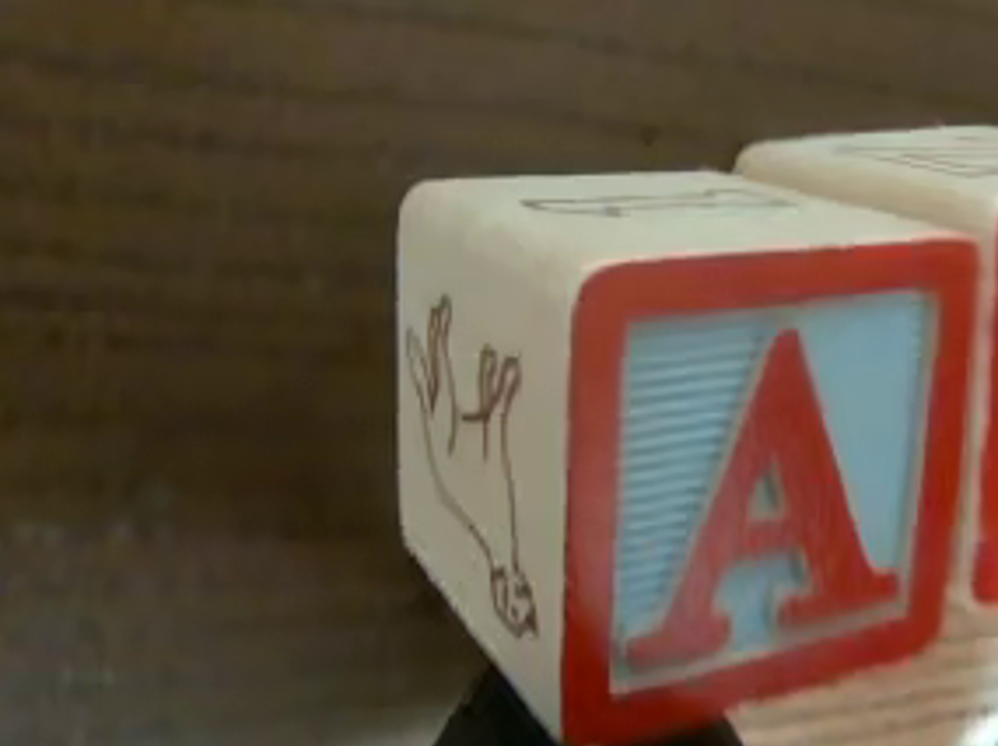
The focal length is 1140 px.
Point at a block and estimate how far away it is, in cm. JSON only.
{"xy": [688, 330], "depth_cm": 6.2}
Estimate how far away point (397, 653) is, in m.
0.09
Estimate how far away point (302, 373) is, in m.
0.09
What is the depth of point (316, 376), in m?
0.09
